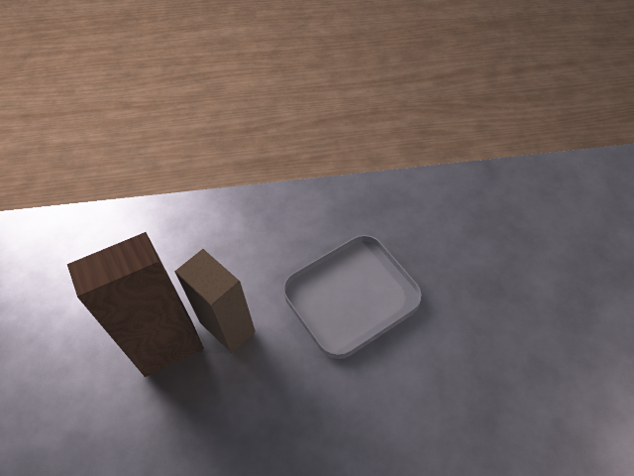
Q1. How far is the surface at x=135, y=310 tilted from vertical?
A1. Around 0 degrees

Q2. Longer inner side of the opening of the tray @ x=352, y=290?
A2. Around 14.1 centimeters

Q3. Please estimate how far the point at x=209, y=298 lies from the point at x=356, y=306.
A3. Around 20.3 centimeters

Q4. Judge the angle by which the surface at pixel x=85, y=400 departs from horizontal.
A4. Around 0 degrees

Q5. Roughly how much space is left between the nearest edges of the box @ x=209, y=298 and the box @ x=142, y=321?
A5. Around 0.7 centimeters

